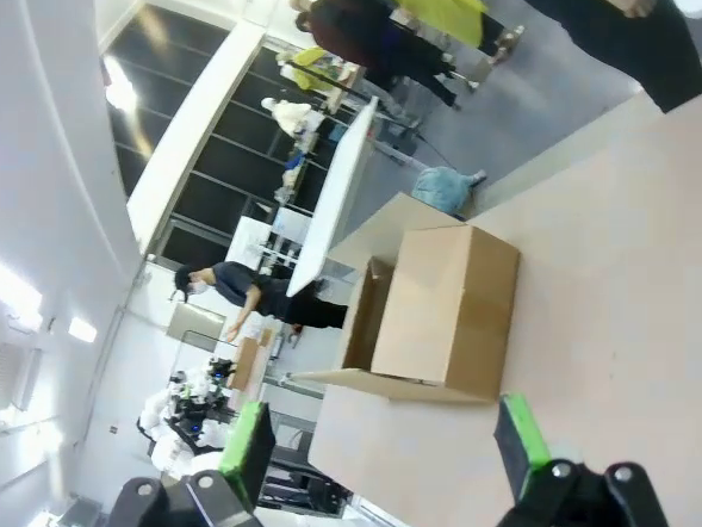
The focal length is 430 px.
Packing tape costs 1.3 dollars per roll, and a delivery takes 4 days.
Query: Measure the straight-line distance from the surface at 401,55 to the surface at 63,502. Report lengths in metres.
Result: around 6.06 meters
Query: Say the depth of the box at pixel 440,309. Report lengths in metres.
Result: around 0.59 meters
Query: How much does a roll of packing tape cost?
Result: A roll of packing tape costs 1.3 dollars.
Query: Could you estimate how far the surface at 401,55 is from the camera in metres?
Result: around 2.92 meters
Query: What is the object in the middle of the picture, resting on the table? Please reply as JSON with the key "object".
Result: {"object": "open cardboard box"}
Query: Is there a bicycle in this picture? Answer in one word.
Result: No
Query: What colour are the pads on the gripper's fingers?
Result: Bright green
